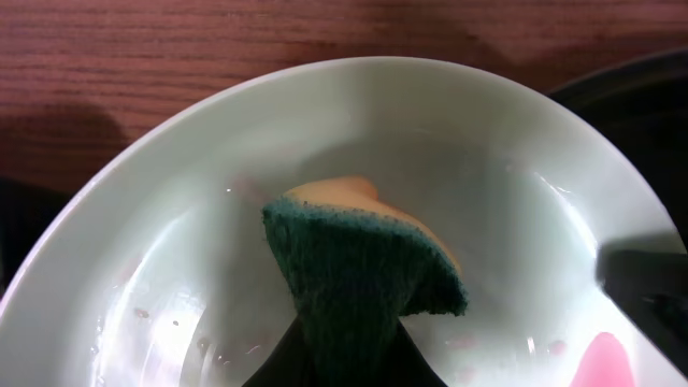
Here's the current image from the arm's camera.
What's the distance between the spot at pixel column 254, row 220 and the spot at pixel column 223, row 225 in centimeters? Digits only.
1.1

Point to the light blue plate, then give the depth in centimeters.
column 184, row 237, 11.7 cm

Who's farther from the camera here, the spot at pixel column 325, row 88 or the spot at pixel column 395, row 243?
spot at pixel column 325, row 88

